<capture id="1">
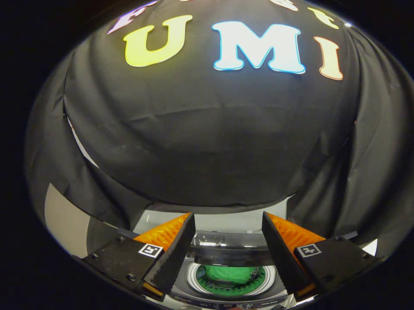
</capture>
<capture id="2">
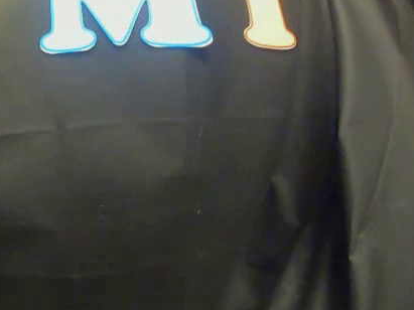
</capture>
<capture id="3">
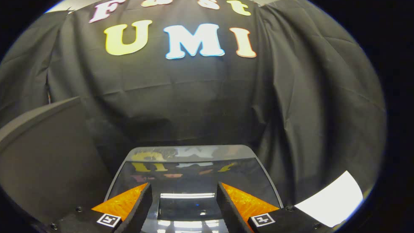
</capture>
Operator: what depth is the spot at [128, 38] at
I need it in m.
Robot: 0.649m.
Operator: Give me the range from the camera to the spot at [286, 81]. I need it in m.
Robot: 0.776m.
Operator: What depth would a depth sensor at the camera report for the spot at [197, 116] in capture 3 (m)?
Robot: 0.863m.
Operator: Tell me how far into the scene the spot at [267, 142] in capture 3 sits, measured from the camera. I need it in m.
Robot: 0.985m.
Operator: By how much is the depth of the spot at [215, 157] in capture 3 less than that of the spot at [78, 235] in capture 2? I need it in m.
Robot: 0.333m.
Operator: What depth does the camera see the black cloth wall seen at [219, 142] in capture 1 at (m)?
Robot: 0.663m.
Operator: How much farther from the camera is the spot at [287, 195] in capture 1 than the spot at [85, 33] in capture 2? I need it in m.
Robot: 0.372m.
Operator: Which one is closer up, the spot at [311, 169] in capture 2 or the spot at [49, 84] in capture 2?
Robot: The spot at [49, 84] in capture 2.
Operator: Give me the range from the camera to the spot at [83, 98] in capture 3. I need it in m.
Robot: 0.626m.
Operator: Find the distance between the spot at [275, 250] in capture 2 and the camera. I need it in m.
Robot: 0.983m.
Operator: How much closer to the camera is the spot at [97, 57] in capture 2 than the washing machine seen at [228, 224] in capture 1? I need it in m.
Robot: 0.350m.
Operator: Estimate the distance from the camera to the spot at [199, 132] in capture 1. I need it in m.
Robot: 0.639m.
